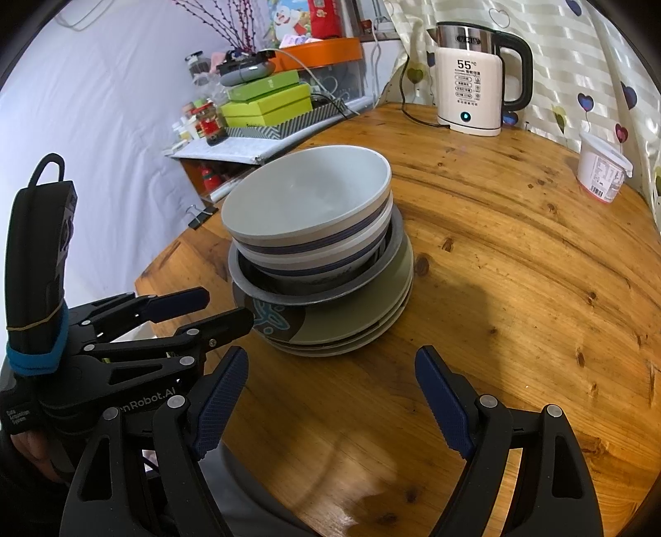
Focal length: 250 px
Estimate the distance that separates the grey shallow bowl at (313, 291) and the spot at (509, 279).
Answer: My estimate is 175 millimetres.
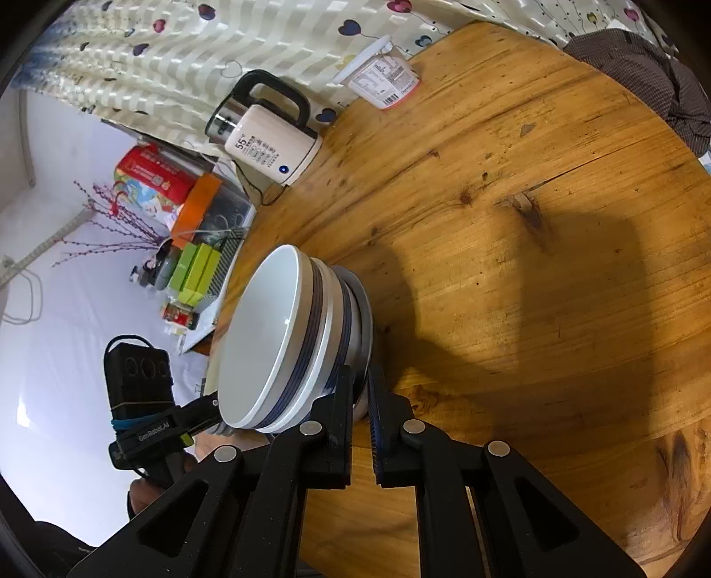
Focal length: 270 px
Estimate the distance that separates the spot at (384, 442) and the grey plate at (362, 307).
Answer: My estimate is 83 millimetres.
